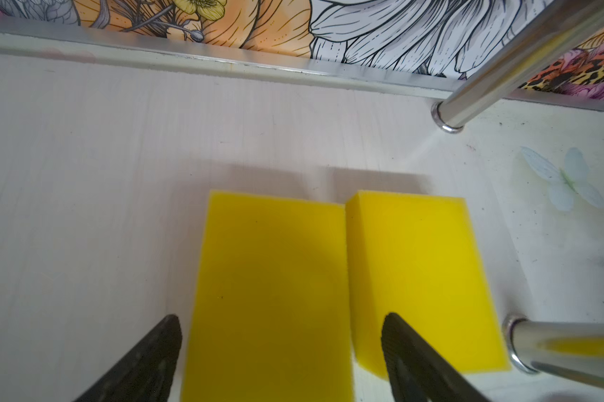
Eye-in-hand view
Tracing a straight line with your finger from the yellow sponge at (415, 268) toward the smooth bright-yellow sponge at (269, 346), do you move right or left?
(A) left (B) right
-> A
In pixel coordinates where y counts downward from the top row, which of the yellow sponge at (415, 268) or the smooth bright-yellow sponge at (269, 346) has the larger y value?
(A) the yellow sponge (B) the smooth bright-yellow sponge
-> B
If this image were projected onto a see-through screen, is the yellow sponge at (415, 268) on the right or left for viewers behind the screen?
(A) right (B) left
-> B
